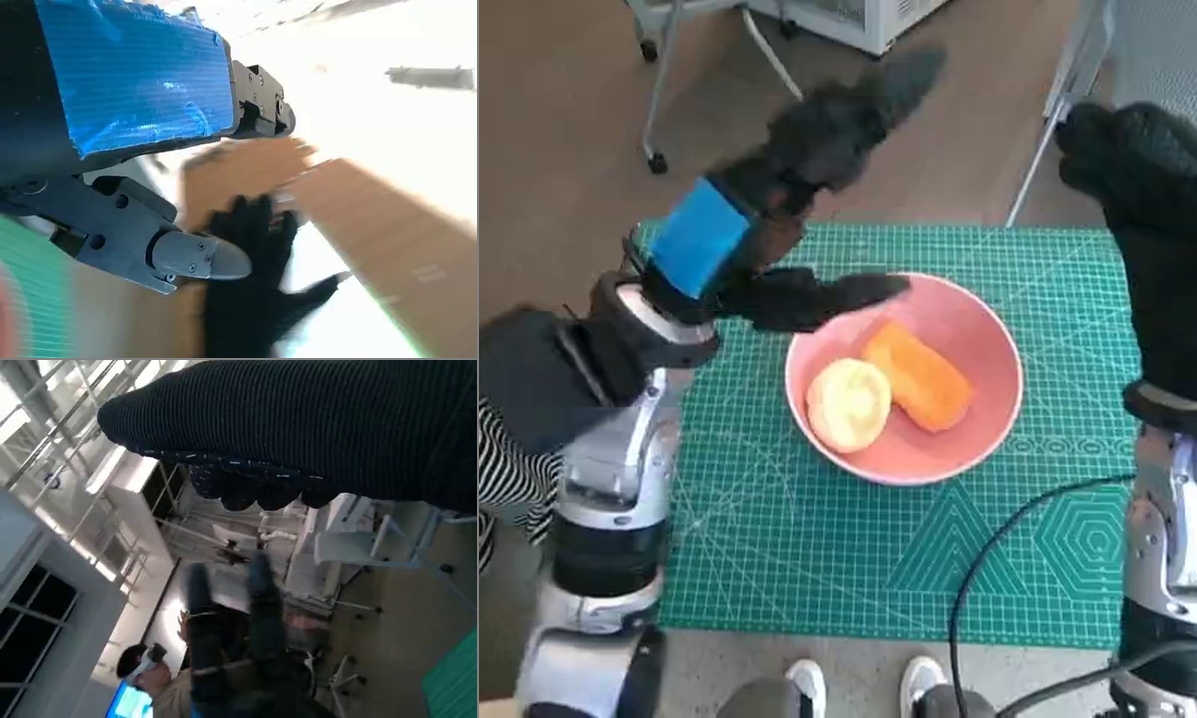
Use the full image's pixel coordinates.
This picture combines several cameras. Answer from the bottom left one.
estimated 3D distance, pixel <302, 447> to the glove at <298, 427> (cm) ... 0.4
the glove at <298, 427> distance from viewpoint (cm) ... 7.0
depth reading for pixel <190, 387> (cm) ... 7.8
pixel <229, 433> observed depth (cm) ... 7.7
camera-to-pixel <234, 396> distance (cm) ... 7.3
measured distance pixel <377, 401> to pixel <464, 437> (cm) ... 1.8
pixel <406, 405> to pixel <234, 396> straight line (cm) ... 3.8
